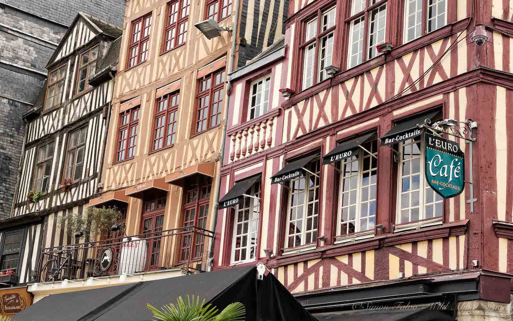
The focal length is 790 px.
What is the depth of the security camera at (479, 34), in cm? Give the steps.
Edge pixels: (479, 25), (479, 45)
Real size: about 23.9 cm
Apparent size = 45 - 25 = 20 px
Distance from the camera = focal length * real size / apparent size = 790 * 23.9 / 20 = 944.0 cm
